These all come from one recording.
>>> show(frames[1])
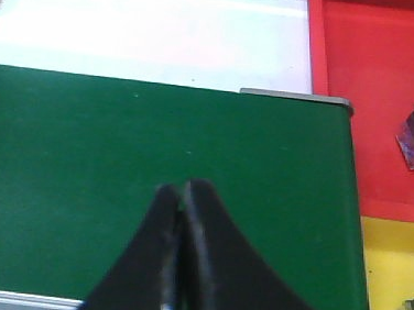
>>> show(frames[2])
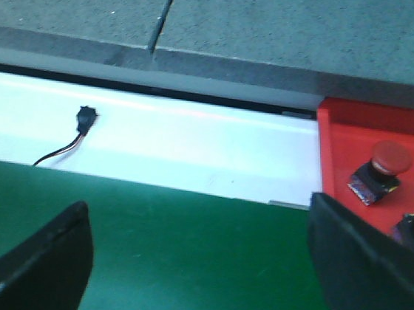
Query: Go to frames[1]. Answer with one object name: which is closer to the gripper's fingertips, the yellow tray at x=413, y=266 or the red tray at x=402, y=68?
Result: the yellow tray
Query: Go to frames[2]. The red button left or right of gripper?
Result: right
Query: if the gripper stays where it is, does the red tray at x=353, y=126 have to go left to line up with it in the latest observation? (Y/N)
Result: Y
